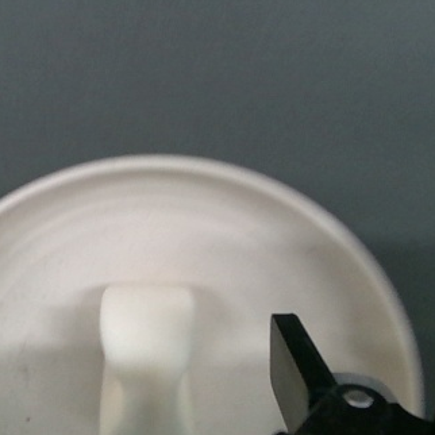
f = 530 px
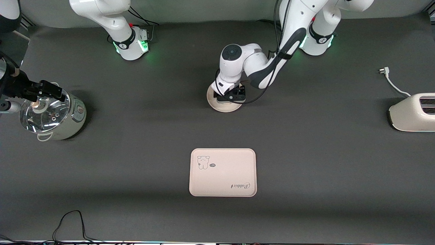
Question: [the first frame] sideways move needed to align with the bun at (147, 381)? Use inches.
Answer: right by 0.3 inches

